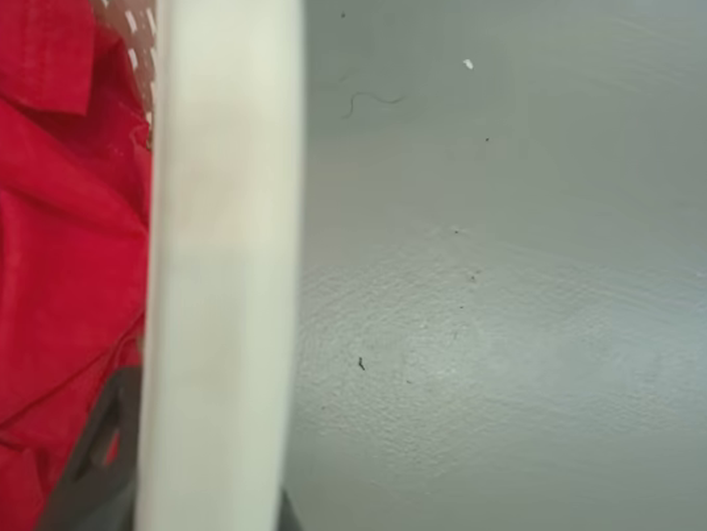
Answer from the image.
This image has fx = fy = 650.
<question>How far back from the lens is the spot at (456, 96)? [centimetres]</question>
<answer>approx. 22.8 cm</answer>
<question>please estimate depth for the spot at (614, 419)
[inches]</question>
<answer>approx. 8.3 in</answer>
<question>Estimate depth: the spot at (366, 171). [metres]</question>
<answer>approx. 0.219 m</answer>
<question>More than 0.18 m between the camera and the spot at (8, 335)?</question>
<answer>no</answer>
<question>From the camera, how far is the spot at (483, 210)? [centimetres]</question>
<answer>approx. 22.1 cm</answer>
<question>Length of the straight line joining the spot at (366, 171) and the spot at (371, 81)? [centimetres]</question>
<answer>approx. 3.0 cm</answer>
